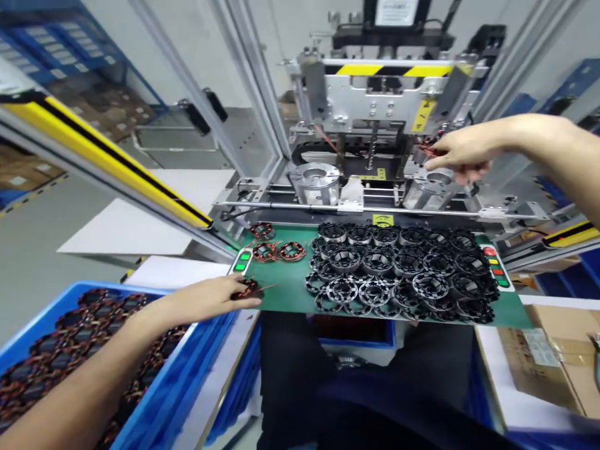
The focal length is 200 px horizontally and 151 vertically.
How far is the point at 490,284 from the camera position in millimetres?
330

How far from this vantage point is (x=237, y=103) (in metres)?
1.048

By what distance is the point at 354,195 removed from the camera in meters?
0.432

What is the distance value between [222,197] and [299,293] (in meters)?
0.354

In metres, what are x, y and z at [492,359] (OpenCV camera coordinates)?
(0.532, 0.501, 0.447)

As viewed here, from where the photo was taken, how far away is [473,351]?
49.9 centimetres

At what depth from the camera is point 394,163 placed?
83.8 cm

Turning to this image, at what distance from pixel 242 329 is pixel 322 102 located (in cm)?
86.9

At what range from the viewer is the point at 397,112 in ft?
1.565

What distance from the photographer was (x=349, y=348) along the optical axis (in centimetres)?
101.0

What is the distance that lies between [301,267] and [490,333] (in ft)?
2.097

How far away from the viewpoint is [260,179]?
71.0 centimetres

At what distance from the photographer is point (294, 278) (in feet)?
1.639

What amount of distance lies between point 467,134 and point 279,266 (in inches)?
19.81

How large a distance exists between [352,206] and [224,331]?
0.571 meters

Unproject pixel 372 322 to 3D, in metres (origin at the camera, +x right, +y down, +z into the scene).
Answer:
(0.418, 0.753, 1.086)

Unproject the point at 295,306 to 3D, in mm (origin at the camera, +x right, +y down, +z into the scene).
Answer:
(-7, 252, 471)
